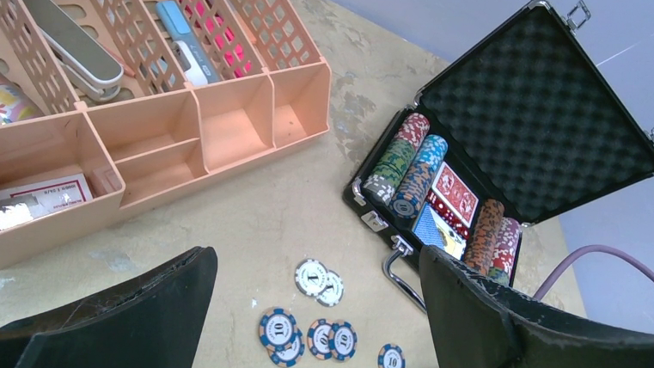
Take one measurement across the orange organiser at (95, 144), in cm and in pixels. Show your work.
Physical span ≈ 29.5 cm
Edges: (4, 125), (327, 125)
Apparent span = 327 - 4 = 323 px
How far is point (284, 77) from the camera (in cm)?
38.0
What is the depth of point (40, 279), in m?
0.274
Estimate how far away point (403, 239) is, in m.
0.454
